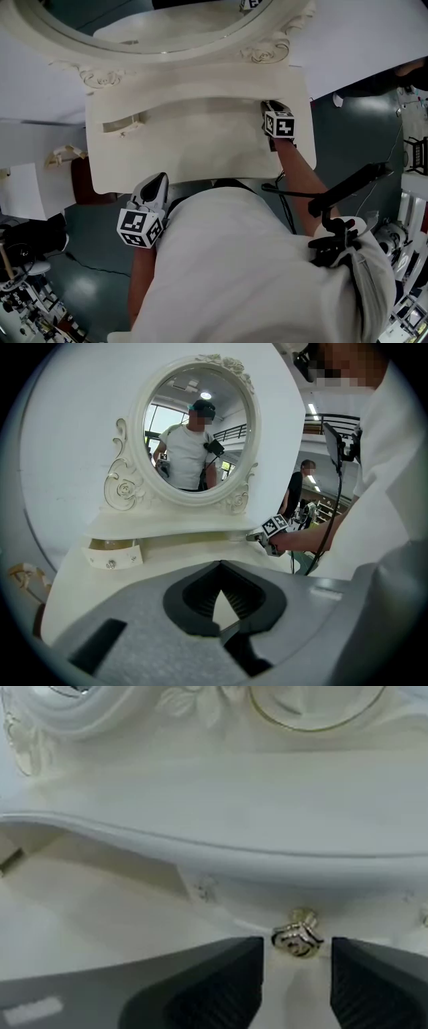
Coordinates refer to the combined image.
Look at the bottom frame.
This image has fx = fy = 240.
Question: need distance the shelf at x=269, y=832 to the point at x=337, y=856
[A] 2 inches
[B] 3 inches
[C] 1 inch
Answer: C

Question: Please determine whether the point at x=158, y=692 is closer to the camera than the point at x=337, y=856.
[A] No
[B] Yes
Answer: A

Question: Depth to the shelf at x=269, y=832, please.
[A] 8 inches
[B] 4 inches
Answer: B

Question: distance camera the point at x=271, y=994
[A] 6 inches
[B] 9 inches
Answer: A

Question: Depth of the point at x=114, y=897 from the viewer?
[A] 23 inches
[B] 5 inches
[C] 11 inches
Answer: C

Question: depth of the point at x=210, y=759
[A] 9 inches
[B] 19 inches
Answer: A

